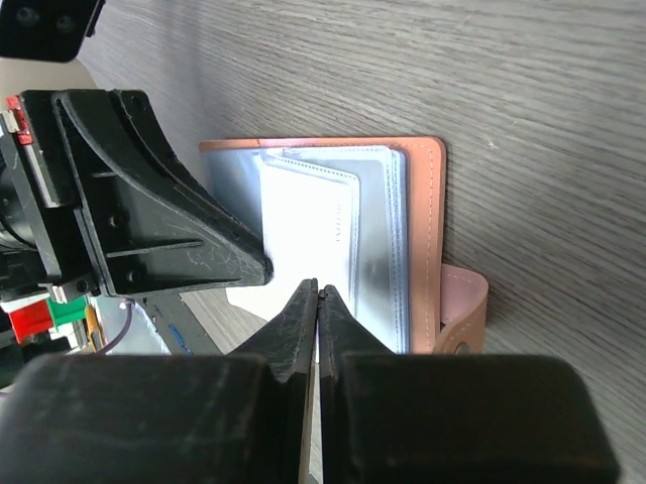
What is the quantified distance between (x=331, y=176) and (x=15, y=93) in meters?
0.155

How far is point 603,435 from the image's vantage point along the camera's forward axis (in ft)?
0.103

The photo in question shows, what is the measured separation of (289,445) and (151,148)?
17.5 cm

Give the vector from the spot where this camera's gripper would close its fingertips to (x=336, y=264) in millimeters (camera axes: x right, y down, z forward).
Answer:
(8, -9, 9)

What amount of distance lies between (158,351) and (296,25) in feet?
1.412

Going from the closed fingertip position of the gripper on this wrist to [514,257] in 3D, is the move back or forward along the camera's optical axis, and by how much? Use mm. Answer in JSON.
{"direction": "back", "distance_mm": 39}

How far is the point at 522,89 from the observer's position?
98 mm

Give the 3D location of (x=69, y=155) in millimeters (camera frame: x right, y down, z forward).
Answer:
(-113, -38, 172)

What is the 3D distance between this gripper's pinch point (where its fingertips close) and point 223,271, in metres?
0.061

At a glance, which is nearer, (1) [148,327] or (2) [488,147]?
(2) [488,147]

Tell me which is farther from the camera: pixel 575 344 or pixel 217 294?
pixel 217 294

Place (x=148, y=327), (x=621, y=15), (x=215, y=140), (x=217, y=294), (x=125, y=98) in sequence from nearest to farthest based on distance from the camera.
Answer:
(x=621, y=15) < (x=125, y=98) < (x=215, y=140) < (x=217, y=294) < (x=148, y=327)

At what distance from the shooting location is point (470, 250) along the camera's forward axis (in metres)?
0.121

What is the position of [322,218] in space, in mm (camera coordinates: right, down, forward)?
(-1, -9, 157)

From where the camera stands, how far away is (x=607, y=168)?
0.088 metres

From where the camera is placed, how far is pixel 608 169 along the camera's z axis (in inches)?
3.47

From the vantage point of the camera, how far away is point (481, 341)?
4.74 inches

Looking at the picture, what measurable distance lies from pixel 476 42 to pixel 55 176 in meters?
0.172

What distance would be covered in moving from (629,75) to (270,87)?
134 millimetres

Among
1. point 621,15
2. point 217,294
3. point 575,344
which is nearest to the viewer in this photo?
point 621,15

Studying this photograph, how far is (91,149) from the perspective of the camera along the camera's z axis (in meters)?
0.178

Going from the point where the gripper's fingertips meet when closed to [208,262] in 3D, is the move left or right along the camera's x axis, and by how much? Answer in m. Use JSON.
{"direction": "left", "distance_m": 0.053}

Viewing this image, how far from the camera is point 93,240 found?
0.182 m

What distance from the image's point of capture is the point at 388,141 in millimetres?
132

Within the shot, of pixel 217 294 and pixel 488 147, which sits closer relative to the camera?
pixel 488 147

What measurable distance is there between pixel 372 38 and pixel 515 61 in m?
0.049

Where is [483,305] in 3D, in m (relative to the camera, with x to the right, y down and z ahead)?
(0.046, 0.018, 0.115)
